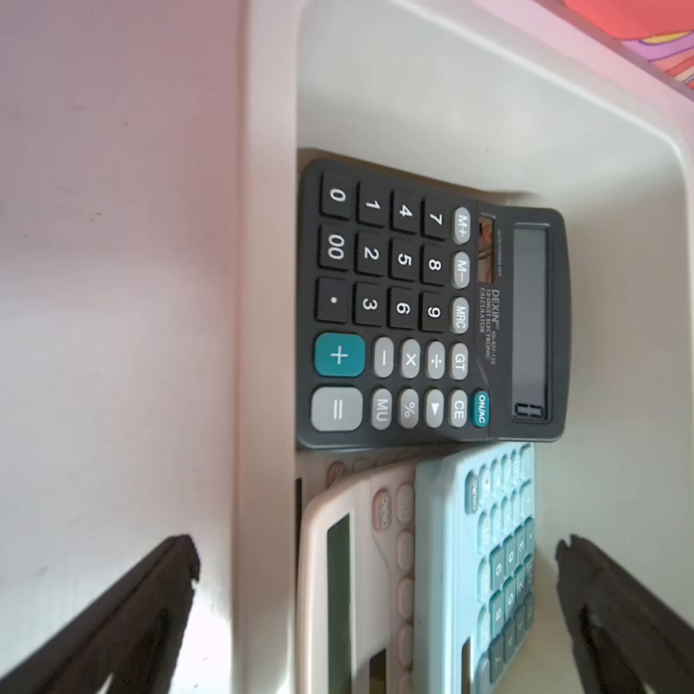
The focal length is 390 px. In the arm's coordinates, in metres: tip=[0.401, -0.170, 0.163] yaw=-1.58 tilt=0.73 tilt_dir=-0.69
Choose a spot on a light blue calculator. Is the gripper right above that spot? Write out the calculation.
Light blue calculator: pixel (477, 487)
Where the gripper would land: (248, 453)
Offset right in the image ≈ 0.086 m
Offset up in the image ≈ -0.008 m
Image right, in the arm's axes = (cos(yaw), sin(yaw)) = (cos(-1.58), sin(-1.58)) = (-0.009, -1.000)
Image up, in the arm's axes = (-sin(yaw), cos(yaw)) = (1.000, -0.009)
Move = offset right * image right + offset up * image up = 0.086 * (-0.009, -1.000) + (-0.008) * (1.000, -0.009) = (-0.009, -0.086) m
Goal = tip + move = (0.401, -0.170) + (-0.009, -0.086) = (0.392, -0.256) m
Length of the move = sqrt((-0.009)^2 + (-0.086)^2) = 0.086 m
Lined up (within 0.02 m)? 0.086 >= 0.02, so no
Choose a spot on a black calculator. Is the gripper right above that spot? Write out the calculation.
Black calculator: pixel (435, 305)
Where the gripper would land: (248, 453)
Offset right in the image ≈ 0.066 m
Offset up in the image ≈ 0.074 m
Image right, in the arm's axes = (cos(yaw), sin(yaw)) = (cos(-1.58), sin(-1.58)) = (-0.009, -1.000)
Image up, in the arm's axes = (-sin(yaw), cos(yaw)) = (1.000, -0.009)
Move = offset right * image right + offset up * image up = 0.066 * (-0.009, -1.000) + 0.074 * (1.000, -0.009) = (0.073, -0.067) m
Goal = tip + move = (0.401, -0.170) + (0.073, -0.067) = (0.474, -0.237) m
Length of the move = sqrt(0.073^2 + (-0.067)^2) = 0.099 m
Lined up (within 0.02 m)? 0.099 >= 0.02, so no
